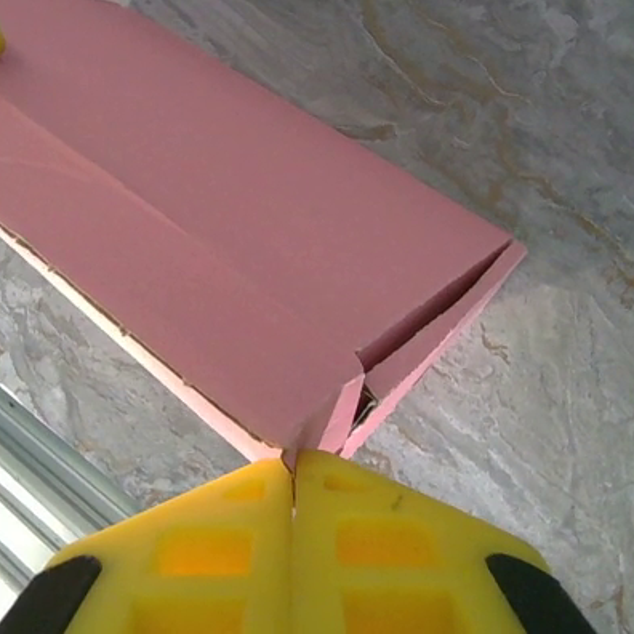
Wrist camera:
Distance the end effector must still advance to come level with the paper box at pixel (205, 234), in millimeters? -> 38 mm
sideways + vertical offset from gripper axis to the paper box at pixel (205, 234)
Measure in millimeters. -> left by 16 mm / up by 25 mm
